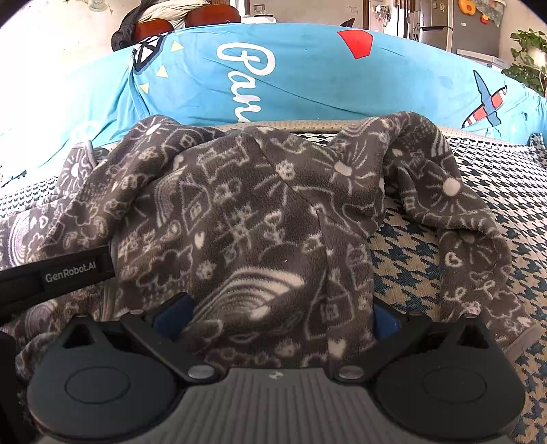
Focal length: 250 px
From where the picture was taken, the garment seen at (307, 79) is about 320 mm away.
In this photo, of point (252, 27) and point (379, 153), the one closer to the camera is point (379, 153).
Of point (266, 330) and point (265, 176), the camera is closer to point (266, 330).
When point (114, 188) and point (132, 89) are compared by camera distance, the farther is point (132, 89).
Point (138, 229) is at a depth of 183 mm.
